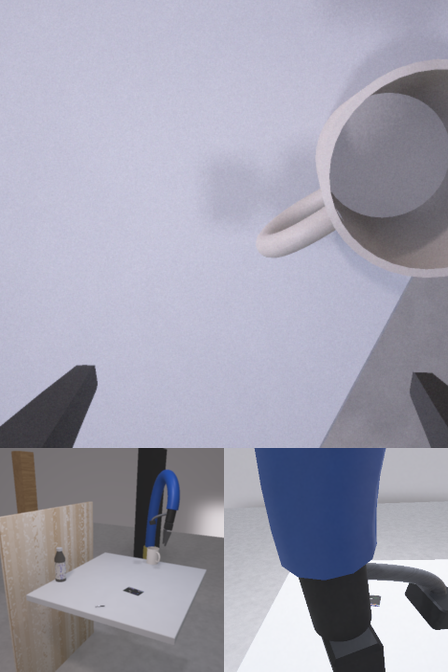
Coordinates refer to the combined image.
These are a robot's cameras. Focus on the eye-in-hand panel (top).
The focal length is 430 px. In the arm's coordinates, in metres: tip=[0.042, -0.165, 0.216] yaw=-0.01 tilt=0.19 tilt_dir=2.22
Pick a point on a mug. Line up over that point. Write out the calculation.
Mug: pixel (422, 171)
Spot straight below the gripper: (279, 253)
Gap right in the image ≈ 0.075 m
Gap up in the image ≈ 0.048 m
Image right, in the arm's axes = (cos(yaw), sin(yaw)) = (cos(-0.01), sin(-0.01)) = (1.000, -0.010)
Image up, in the arm's axes = (-sin(yaw), cos(yaw)) = (0.010, 1.000)
Move = gap right × image right + gap up × image up = 0.075 × (1.000, -0.010) + 0.048 × (0.010, 1.000) = (0.075, 0.047) m
Target = tip + move = (0.042, -0.165) + (0.075, 0.047) = (0.117, -0.118) m
Length of the move = √(0.075² + 0.047²) = 0.089 m
Lined up before moving (within 0.02 m)? 0.089 ≥ 0.02, so no
